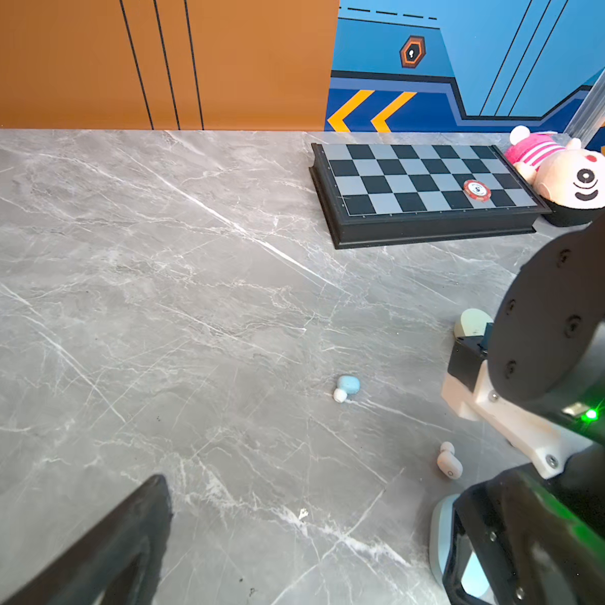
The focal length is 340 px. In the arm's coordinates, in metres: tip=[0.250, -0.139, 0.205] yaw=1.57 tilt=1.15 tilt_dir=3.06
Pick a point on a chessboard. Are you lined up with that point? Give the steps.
Chessboard: pixel (411, 184)
Where the gripper would land if lowered straight down: (285, 554)
Error right in the picture ≈ 0.136 m
Error up in the picture ≈ 0.384 m
Picture right, in the arm's axes = (cos(yaw), sin(yaw)) = (cos(1.57), sin(1.57)) = (0.001, 1.000)
Picture up, in the arm's axes = (-sin(yaw), cos(yaw)) = (-1.000, 0.001)
Move = error right × picture right + error up × picture up = 0.136 × (0.001, 1.000) + 0.384 × (-1.000, 0.001) = (-0.384, 0.136) m
Goal = tip + move = (0.250, -0.139) + (-0.384, 0.136) = (-0.134, -0.003) m
Length of the move = √((-0.384)² + 0.136²) = 0.407 m
Lined up (within 0.02 m)? 0.407 ≥ 0.02, so no
